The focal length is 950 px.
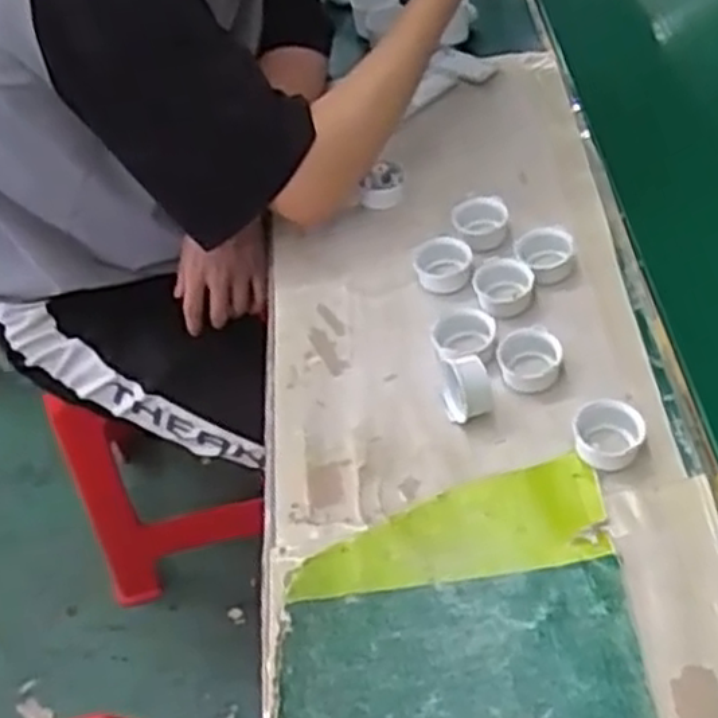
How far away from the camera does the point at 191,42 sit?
0.847m

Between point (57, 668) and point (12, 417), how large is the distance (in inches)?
19.55

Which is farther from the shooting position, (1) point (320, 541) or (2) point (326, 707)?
(1) point (320, 541)

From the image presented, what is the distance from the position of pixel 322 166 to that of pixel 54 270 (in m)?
0.344

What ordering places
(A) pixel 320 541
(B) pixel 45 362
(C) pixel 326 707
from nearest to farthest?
(C) pixel 326 707
(A) pixel 320 541
(B) pixel 45 362

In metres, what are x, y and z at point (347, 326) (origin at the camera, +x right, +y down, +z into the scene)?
(-0.009, -0.029, 0.859)

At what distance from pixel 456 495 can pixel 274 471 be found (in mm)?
151

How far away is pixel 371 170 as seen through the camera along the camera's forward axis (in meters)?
0.945

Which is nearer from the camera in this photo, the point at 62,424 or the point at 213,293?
the point at 213,293

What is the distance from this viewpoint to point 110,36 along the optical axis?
0.844m

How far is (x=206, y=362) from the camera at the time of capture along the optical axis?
3.478 ft

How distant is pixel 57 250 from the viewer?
106.5 cm

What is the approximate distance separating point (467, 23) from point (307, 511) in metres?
0.691

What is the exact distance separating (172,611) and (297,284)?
2.606 ft

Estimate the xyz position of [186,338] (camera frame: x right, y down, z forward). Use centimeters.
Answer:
(-18.6, -2.2, 106.5)

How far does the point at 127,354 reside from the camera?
1.077m

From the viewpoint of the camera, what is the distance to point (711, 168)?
59.51 inches

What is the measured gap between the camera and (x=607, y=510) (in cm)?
68.5

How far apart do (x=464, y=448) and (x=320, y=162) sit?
12.88 inches

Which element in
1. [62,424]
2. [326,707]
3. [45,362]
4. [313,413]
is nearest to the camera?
[326,707]

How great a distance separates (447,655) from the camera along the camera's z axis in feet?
2.081

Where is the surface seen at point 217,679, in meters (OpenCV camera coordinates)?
(-0.203, 0.468, 1.410)

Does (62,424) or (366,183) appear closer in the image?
(366,183)
